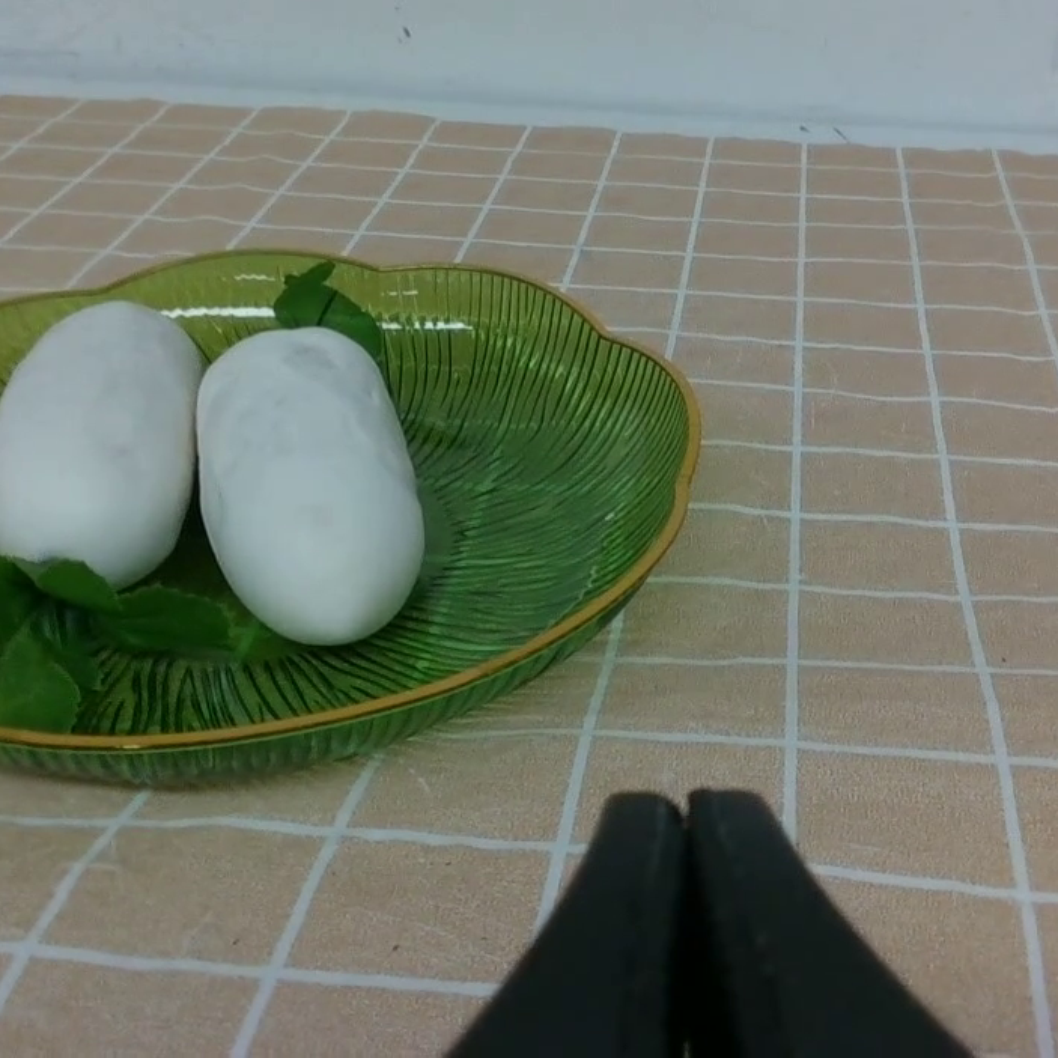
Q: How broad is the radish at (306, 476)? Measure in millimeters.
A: I'd estimate 52 millimeters.
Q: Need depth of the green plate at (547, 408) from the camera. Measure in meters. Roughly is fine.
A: I'd estimate 0.43 meters.
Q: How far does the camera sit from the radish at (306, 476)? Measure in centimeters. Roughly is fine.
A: It's roughly 33 centimeters from the lens.
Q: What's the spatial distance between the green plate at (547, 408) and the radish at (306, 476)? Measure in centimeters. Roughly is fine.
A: It comes to 12 centimeters.
